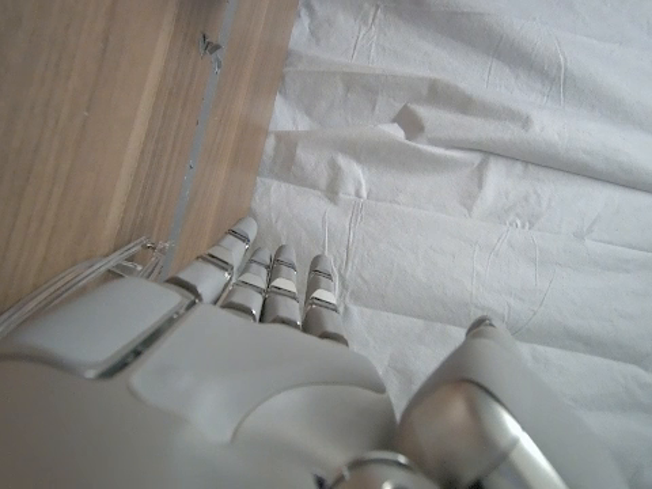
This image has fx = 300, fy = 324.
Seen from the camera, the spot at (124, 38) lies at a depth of 15.2 cm.
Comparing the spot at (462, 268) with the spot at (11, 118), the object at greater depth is the spot at (462, 268).
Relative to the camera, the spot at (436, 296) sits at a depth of 53.3 cm.
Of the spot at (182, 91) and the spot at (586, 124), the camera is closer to the spot at (182, 91).
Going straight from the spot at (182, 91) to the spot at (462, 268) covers 49.8 cm.
